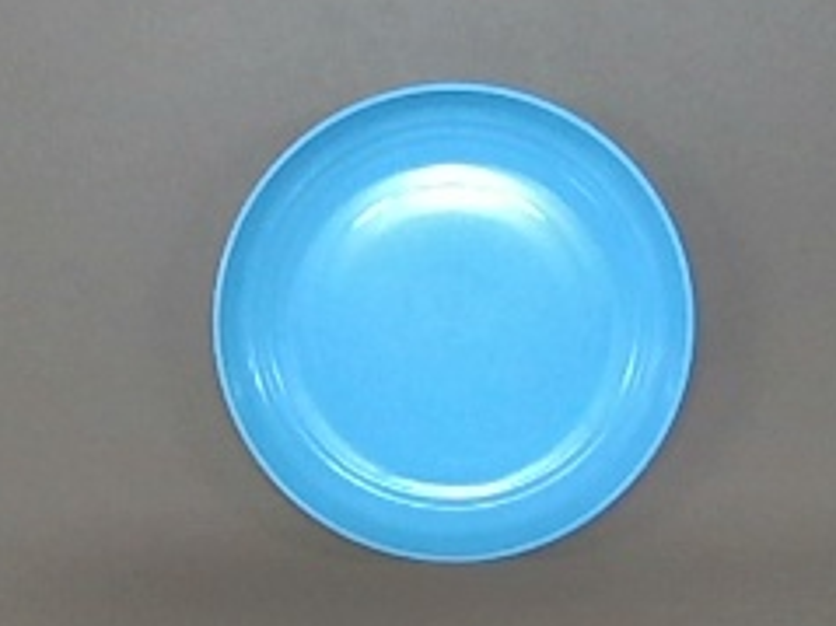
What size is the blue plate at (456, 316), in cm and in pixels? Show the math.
Actual span ≈ 19.8 cm
Edges: (211, 323), (694, 323)
Span in the image = 694 − 211 = 483 px
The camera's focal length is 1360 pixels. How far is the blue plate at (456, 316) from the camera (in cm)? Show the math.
Distance from the camera = focal length × actual span / span in the image = 1360 × 19.8 / 483 = 55.8 cm
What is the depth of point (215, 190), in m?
0.58
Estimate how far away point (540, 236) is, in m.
0.57
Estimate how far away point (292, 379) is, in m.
0.58
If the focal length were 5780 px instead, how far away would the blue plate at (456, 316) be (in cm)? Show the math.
Distance from the camera = focal length × actual span / span in the image = 5780 × 19.8 / 483 = 236.9 cm
